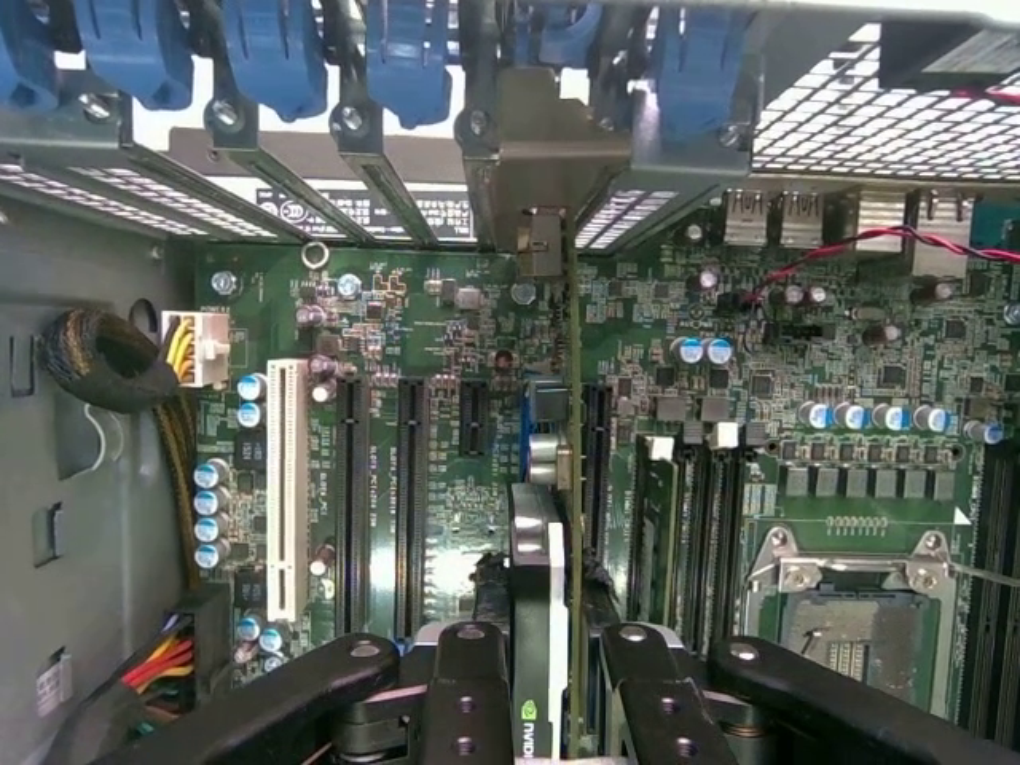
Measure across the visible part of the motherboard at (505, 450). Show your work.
Real size ~ 27.2 cm
Edge pixels: (200, 435), (980, 475)
Size in the image = sqrt((980 - 200)**2 + (475 - 435)**2) = 781 px
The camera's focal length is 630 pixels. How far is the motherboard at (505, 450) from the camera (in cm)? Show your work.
Distance = focal length * real size / size in the image = 630 * 27.2 / 781 = 21.9 cm
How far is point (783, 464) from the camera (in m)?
0.218
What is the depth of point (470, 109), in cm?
10.0
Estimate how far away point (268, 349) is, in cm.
21.0
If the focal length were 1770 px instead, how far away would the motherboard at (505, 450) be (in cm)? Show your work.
Distance = focal length * real size / size in the image = 1770 * 27.2 / 781 = 61.6 cm
